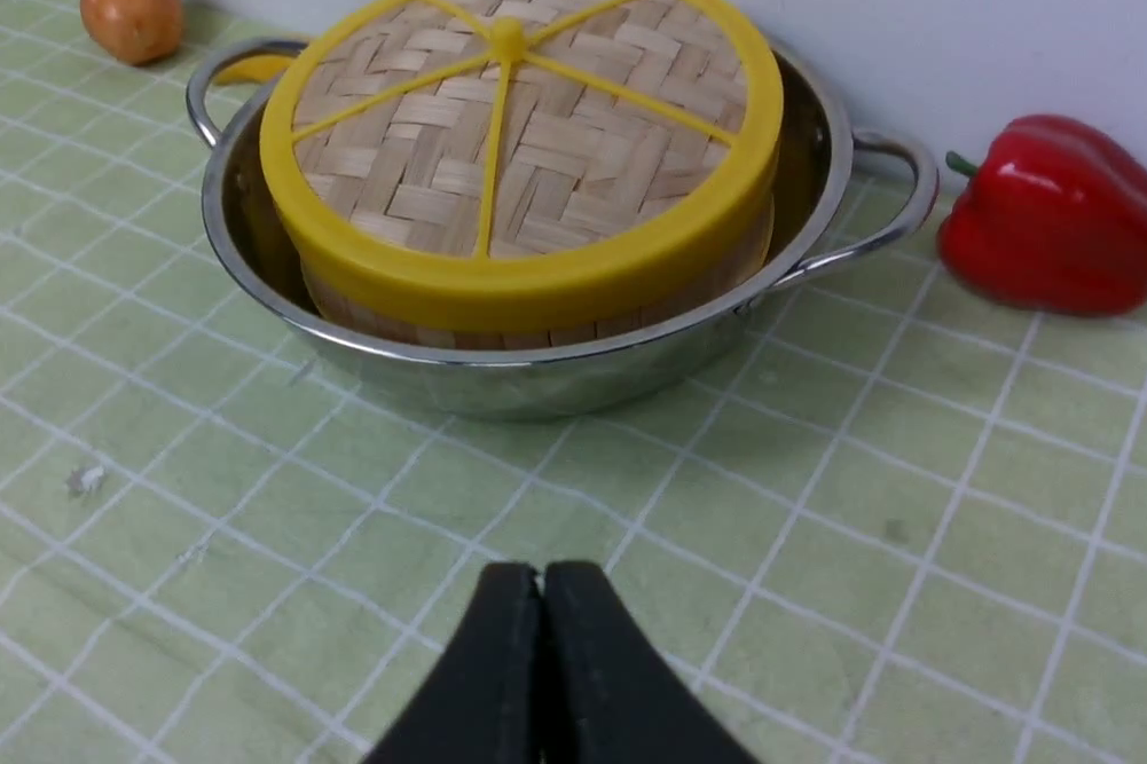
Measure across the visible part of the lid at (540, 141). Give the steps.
Actual size ≈ 22.0 cm
Edge pixels: (273, 194), (781, 95)
Size in the image = √((781 − 273)² + (194 − 95)²) = 518 px
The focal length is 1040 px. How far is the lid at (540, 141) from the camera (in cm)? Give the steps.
Distance = focal length × actual size ÷ size in the image = 1040 × 22.0 ÷ 518 = 44.2 cm
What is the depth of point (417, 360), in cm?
37.4
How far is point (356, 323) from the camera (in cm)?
43.1
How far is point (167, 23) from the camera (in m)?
0.70
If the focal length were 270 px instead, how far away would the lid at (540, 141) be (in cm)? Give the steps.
Distance = focal length × actual size ÷ size in the image = 270 × 22.0 ÷ 518 = 11.5 cm
